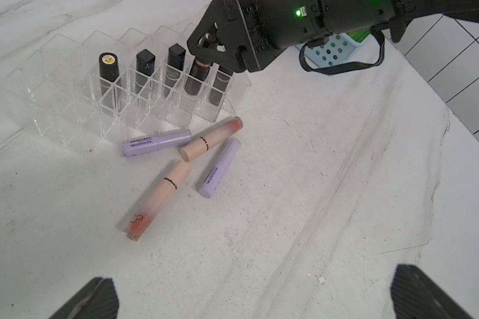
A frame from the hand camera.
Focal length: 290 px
**how far forward along the approach axis is the lilac tube at x=218, y=171 relative to the finger tips**
Roughly 22.2 centimetres ahead of the tips.

**what's the side-to-side gap from the fingers to the lilac tube at x=218, y=171**
About 2.2 centimetres to the left, I think.

